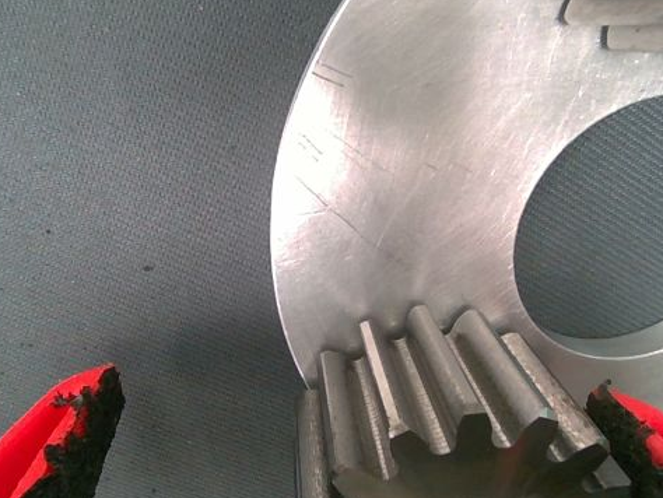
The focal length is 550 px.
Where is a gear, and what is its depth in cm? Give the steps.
Pixel: (456, 476)
Endpoints: (298, 450), (607, 450)
Apparent size = 607 − 298 = 309 px
True size ≈ 4.5 cm
Distance = focal length × true size / apparent size = 550 × 4.5 / 309 = 8.0 cm
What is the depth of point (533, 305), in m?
0.107
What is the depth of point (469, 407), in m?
0.072
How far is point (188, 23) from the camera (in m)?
0.085
